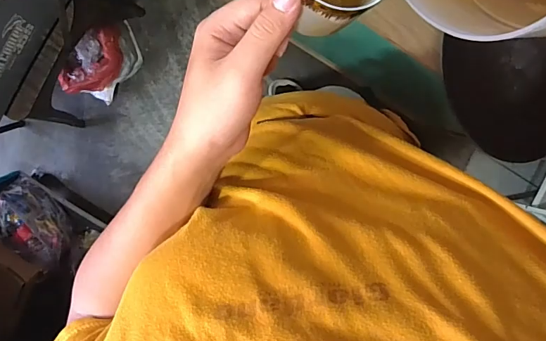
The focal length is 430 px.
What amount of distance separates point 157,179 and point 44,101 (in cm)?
85.7

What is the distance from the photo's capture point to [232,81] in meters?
0.241

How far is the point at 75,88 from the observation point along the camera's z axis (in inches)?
43.91

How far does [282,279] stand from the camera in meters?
0.223

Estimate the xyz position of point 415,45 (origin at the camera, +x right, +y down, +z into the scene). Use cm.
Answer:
(23.1, -19.5, 64.7)

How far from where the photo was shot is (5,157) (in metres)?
1.407

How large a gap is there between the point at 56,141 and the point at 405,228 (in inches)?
54.23

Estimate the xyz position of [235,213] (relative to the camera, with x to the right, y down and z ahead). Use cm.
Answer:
(-2.5, 2.9, 28.8)

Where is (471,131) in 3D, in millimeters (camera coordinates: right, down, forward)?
(321, -54, 649)

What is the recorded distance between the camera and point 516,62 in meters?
0.644

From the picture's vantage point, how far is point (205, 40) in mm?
261

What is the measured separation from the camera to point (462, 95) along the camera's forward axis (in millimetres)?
639

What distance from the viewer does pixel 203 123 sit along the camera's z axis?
0.260 m

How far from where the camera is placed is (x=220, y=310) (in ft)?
0.703
